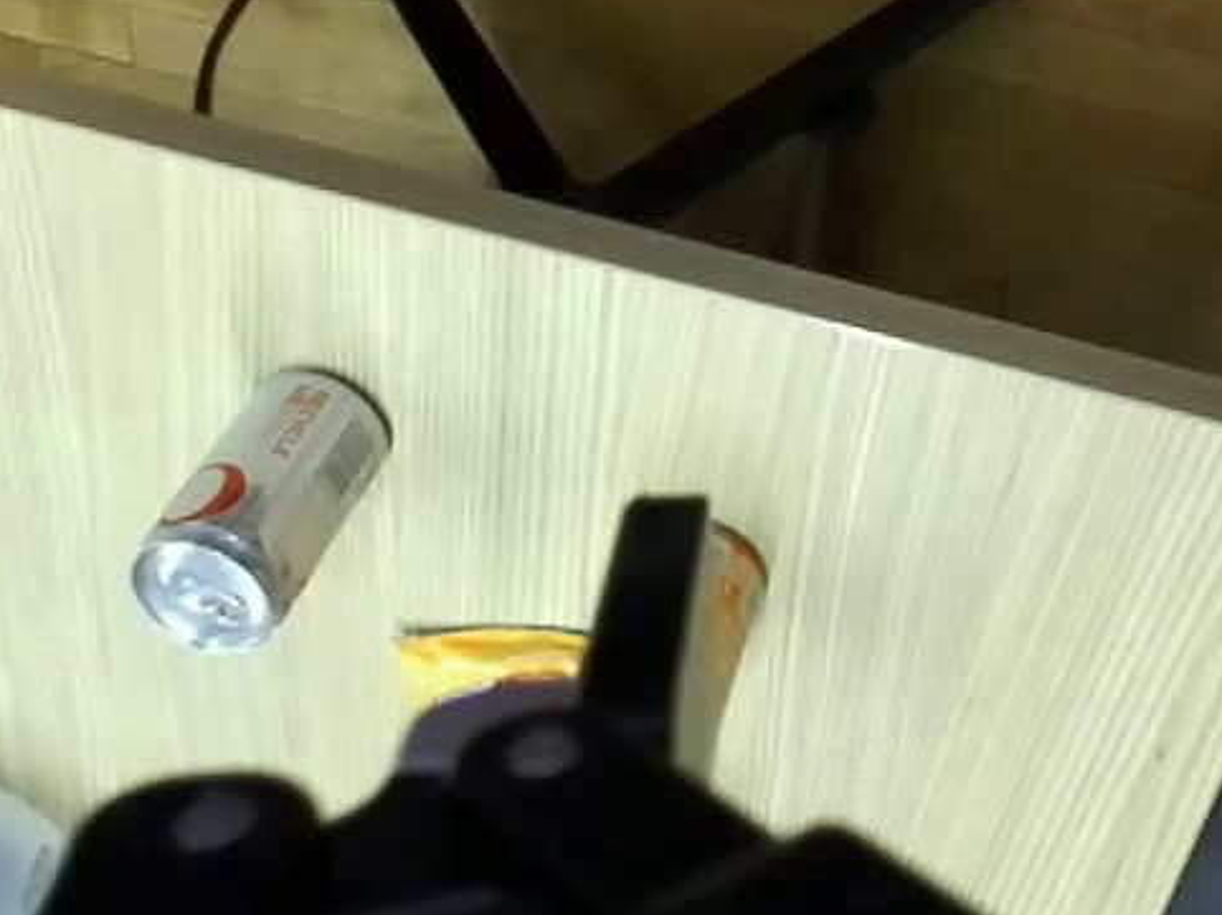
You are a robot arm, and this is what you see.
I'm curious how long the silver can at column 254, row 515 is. about 4.3 inches
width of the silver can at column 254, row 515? about 2.0 inches
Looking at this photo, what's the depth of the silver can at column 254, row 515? about 25.4 inches
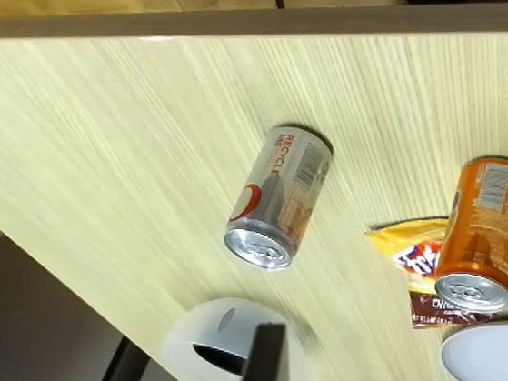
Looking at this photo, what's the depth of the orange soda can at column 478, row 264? about 17.1 inches
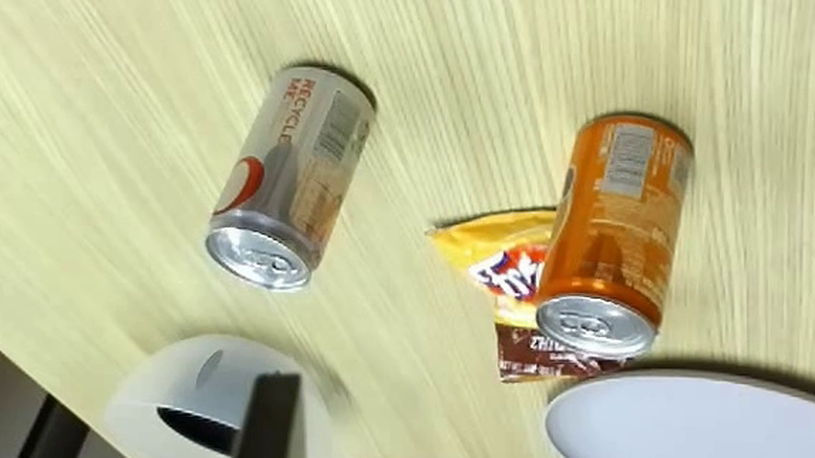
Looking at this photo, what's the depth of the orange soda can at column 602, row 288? about 17.1 inches
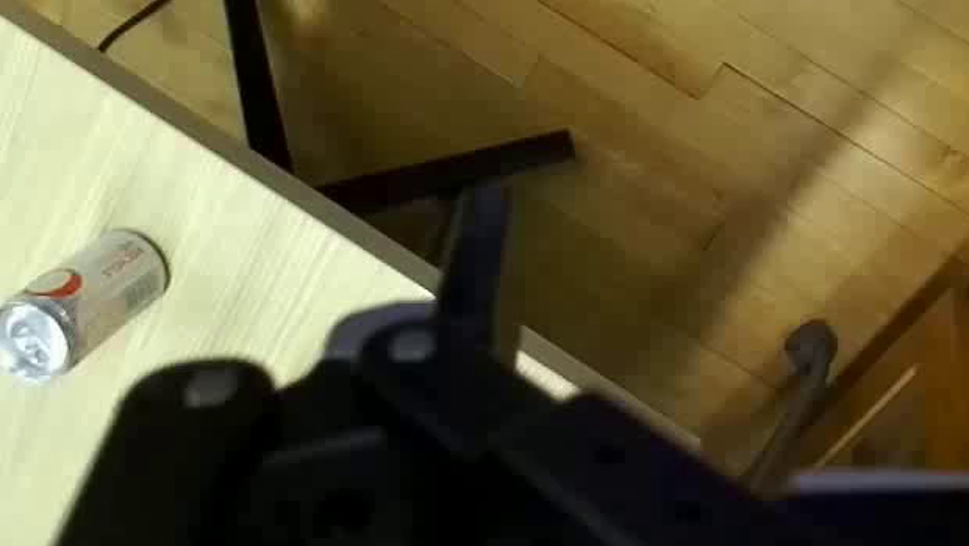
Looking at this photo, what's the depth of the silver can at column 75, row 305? about 26.8 inches
